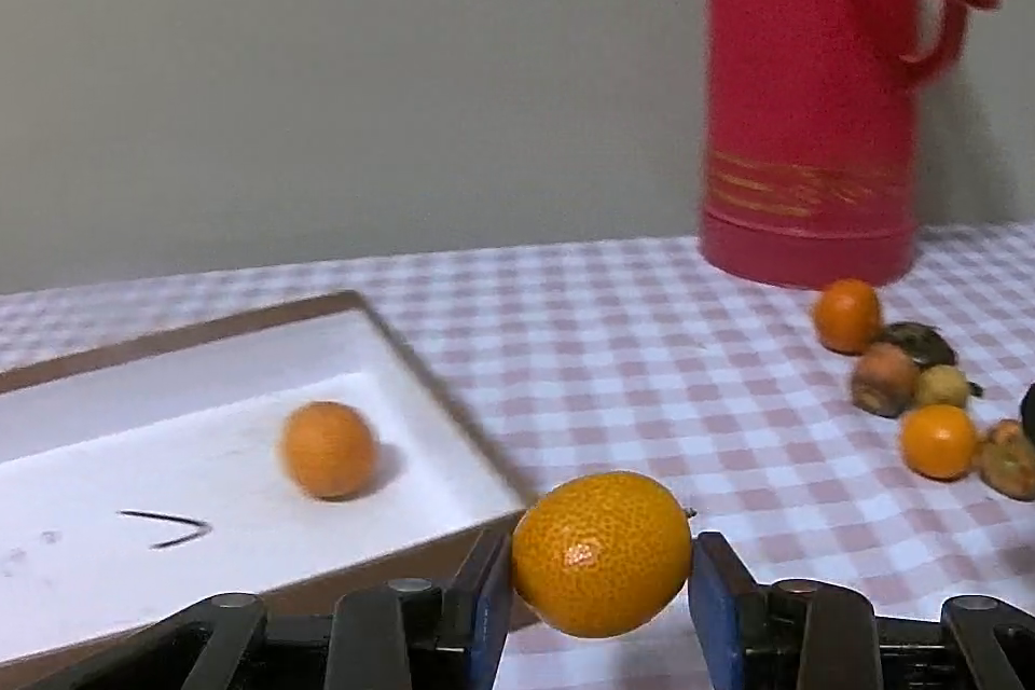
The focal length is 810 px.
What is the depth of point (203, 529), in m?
0.28
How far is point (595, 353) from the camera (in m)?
0.43
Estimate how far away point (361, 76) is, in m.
0.56
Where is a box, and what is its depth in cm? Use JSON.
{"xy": [8, 509], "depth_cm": 28.3}
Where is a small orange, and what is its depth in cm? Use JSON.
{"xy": [601, 548], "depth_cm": 14.2}
